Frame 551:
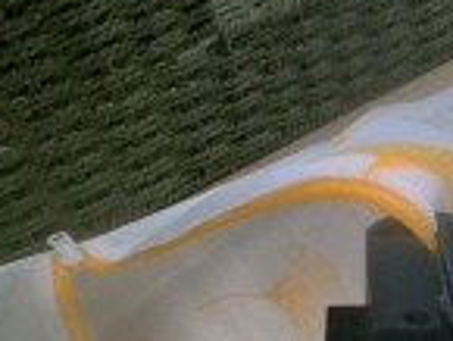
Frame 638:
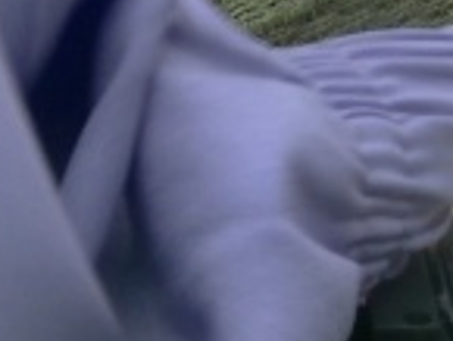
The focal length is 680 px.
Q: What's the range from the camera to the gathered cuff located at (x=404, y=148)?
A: 3.3 inches
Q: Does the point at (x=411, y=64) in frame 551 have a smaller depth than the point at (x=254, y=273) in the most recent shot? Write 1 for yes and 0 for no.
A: 0
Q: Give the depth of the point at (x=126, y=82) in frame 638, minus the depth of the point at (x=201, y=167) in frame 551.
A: -10.9 inches
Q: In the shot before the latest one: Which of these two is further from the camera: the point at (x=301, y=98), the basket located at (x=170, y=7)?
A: The point at (x=301, y=98)
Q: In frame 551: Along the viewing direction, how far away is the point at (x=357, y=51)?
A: 14.1 inches
